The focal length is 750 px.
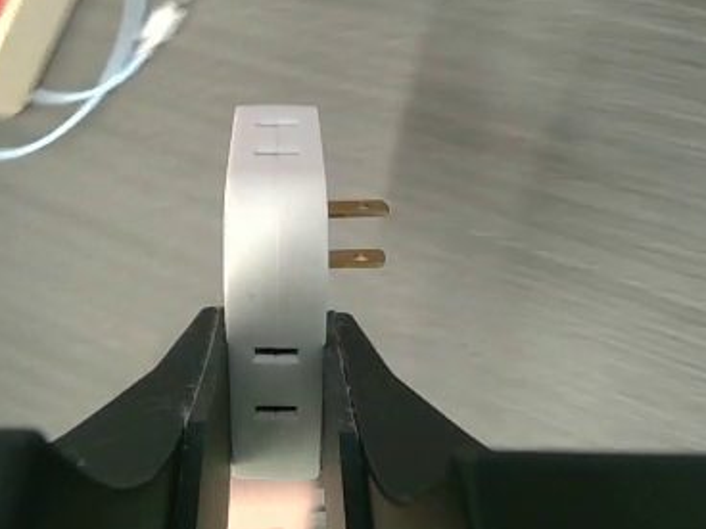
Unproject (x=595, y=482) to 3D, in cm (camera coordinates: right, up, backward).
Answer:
(1.1, -1.0, -3.5)

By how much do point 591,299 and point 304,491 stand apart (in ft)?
0.37

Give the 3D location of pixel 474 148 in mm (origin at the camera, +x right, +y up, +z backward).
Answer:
(40, 38, -251)

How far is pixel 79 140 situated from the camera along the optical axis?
299 millimetres

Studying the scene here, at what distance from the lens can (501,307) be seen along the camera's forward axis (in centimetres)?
25.8

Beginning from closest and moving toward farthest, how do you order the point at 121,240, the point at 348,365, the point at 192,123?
the point at 348,365
the point at 192,123
the point at 121,240

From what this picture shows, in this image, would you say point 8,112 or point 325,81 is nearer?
point 325,81

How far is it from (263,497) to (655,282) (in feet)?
0.46

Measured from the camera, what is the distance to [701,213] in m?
0.23

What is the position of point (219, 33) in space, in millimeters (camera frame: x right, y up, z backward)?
(-49, 85, -271)

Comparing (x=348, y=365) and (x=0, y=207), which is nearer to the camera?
(x=348, y=365)

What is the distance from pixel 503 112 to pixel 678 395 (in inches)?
4.15

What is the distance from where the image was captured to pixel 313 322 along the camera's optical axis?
0.12 metres

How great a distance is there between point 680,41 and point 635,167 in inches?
1.53

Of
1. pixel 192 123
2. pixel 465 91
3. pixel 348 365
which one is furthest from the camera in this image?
pixel 192 123

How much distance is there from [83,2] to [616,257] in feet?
0.72

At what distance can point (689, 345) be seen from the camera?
242mm

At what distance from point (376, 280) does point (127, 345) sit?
11.4 centimetres

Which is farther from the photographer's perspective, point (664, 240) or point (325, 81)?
point (325, 81)

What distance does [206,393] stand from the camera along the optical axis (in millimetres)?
97

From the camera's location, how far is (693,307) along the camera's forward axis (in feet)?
0.79

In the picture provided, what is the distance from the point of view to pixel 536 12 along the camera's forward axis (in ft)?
0.78

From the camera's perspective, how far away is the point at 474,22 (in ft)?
0.80
